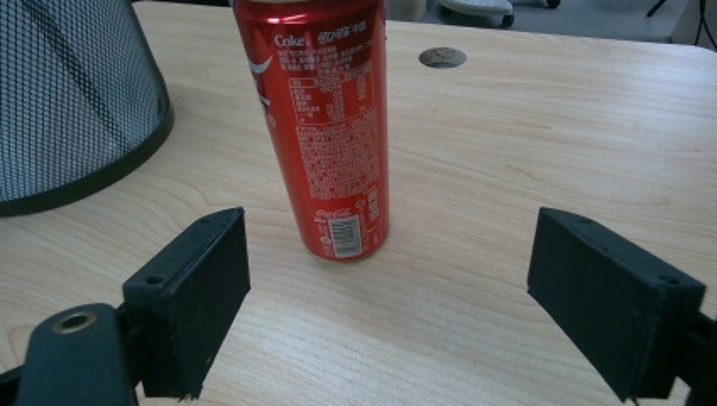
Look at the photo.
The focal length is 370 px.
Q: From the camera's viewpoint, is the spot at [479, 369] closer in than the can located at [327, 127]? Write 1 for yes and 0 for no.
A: 0
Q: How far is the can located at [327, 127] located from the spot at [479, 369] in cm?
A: 13.6 cm
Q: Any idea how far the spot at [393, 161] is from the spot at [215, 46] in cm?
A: 32.6 cm
